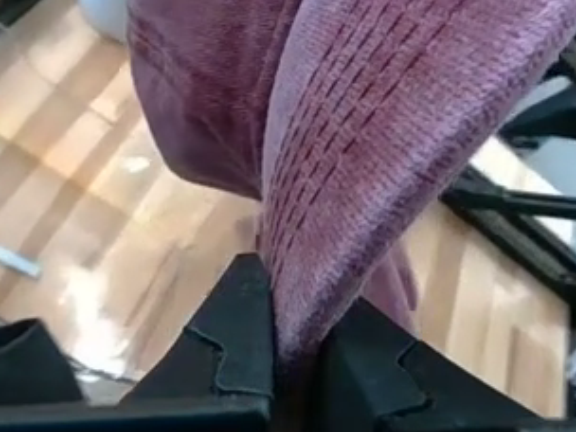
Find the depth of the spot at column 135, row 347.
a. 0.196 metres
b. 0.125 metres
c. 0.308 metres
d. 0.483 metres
d
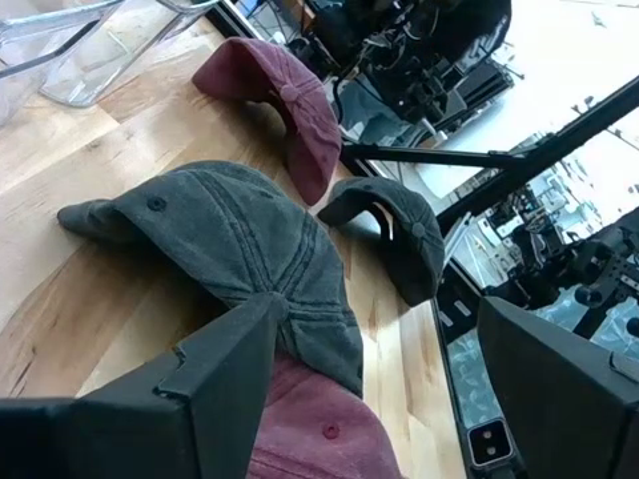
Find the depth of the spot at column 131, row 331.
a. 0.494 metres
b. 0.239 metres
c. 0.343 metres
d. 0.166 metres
b
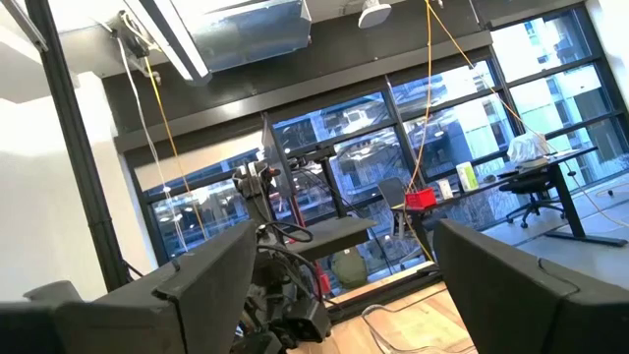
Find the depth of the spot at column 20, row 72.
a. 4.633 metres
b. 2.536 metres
b
